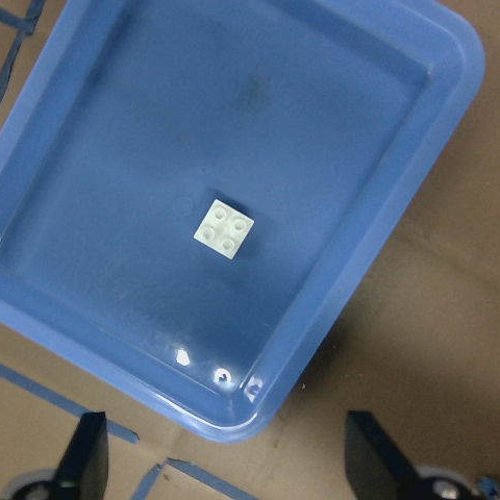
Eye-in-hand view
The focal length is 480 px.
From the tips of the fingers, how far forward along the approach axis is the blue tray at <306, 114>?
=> 21 cm
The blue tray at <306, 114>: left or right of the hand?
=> right
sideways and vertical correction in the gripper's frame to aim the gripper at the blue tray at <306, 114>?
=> 7 cm right, 14 cm up
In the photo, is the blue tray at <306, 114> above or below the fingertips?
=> above
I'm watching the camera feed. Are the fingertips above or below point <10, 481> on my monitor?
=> above
